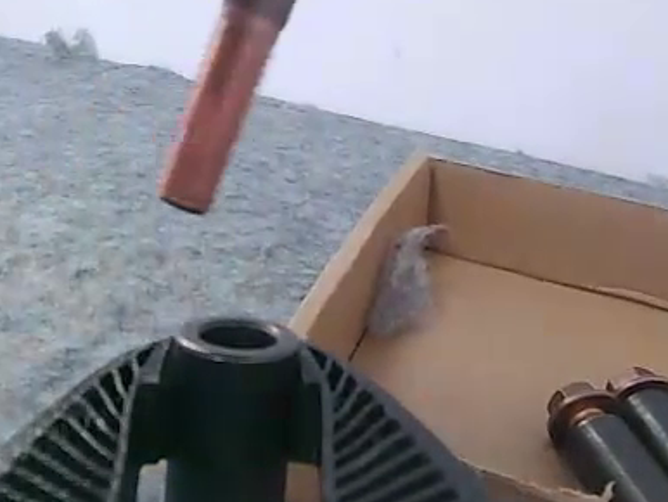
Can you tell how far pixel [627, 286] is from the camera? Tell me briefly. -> The photo places pixel [627, 286] at a depth of 32.3 centimeters.
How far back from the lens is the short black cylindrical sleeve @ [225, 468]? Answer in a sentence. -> From the lens, the short black cylindrical sleeve @ [225, 468] is about 12.0 centimeters away.
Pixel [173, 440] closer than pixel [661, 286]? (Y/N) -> Y
